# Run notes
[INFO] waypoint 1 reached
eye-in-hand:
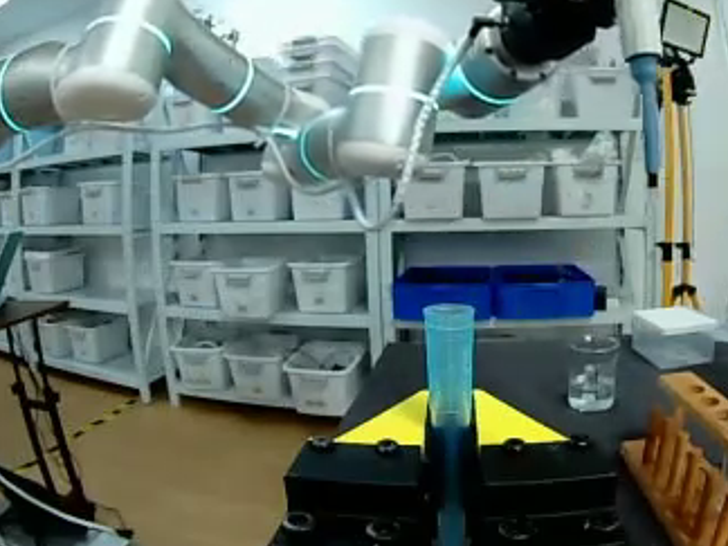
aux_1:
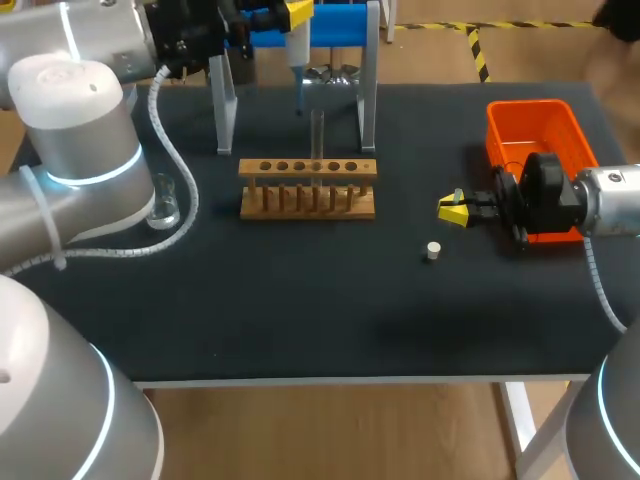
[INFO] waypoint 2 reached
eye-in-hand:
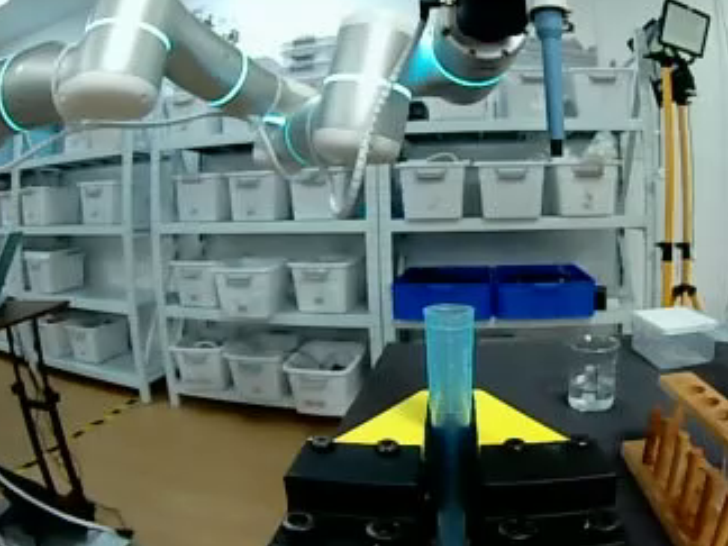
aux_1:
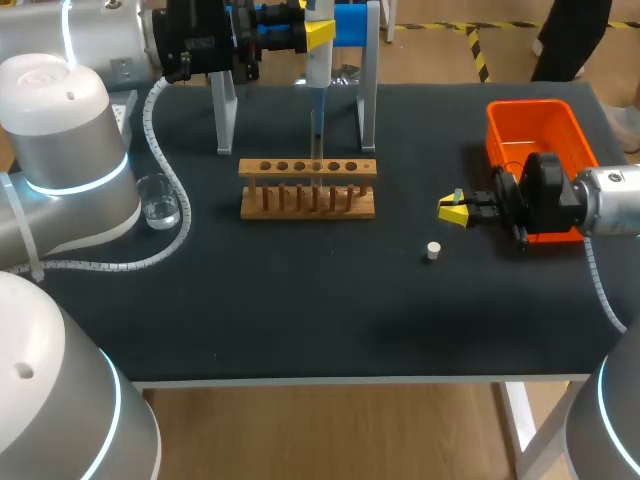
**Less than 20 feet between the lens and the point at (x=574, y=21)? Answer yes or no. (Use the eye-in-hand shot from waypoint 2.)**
Yes

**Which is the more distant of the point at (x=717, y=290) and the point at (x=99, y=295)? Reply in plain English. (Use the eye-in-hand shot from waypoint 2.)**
In terms of distance to the camera, between the point at (x=717, y=290) and the point at (x=99, y=295) the larger belongs to the point at (x=99, y=295).

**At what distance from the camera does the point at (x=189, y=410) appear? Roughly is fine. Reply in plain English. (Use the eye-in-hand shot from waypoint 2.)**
Relative to the camera, the point at (x=189, y=410) sits at a depth of 8 feet.

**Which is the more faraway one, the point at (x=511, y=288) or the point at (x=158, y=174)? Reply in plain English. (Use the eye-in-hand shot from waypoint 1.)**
For the point at (x=511, y=288) versus the point at (x=158, y=174), the deeper object is the point at (x=158, y=174).

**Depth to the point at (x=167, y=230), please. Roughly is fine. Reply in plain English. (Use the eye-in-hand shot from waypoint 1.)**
In camera coordinates, the point at (x=167, y=230) has a depth of 7 feet.

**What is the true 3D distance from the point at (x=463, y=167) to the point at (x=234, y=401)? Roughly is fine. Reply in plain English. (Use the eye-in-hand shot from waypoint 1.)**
The direct distance between the point at (x=463, y=167) and the point at (x=234, y=401) works out to 5 feet.

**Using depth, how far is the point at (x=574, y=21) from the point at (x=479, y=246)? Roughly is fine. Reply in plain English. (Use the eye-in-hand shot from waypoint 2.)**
Taking depth into account, the point at (x=574, y=21) and the point at (x=479, y=246) are 5 feet apart.

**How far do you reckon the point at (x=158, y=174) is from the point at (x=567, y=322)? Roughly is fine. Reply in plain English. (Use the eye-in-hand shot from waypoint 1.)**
Going straight from the point at (x=158, y=174) to the point at (x=567, y=322) covers 7 feet.

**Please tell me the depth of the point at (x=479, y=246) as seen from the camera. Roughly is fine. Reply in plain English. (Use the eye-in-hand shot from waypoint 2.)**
The picture puts the point at (x=479, y=246) at a depth of 8 feet.

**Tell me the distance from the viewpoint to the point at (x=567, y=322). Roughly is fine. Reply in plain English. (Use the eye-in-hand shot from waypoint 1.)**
The camera is separated from the point at (x=567, y=322) by 6 feet.

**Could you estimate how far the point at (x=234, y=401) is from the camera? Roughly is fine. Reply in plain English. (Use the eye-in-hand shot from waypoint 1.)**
The point at (x=234, y=401) lies at roughly 8 feet from the camera.

